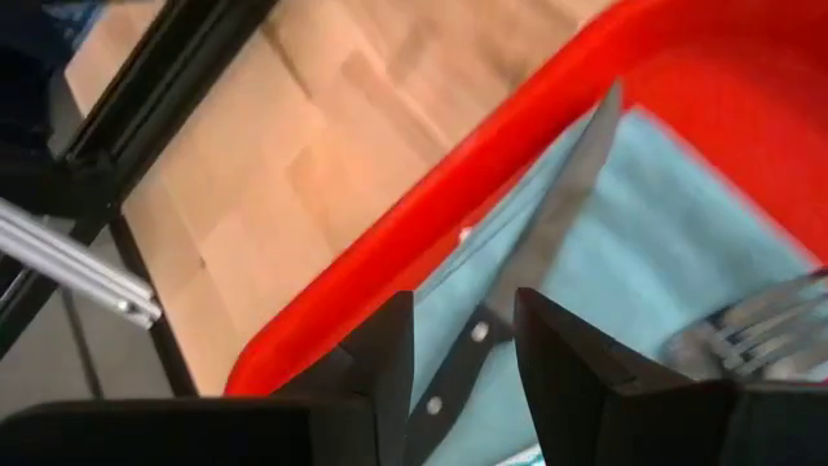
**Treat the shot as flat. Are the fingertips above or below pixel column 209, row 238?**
below

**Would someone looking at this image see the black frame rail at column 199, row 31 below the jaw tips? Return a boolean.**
false

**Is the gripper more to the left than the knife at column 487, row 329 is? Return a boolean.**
true

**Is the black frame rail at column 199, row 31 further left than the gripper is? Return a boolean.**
true

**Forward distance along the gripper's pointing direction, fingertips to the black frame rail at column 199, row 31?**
23.6 cm

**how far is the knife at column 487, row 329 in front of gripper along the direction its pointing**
6.7 cm

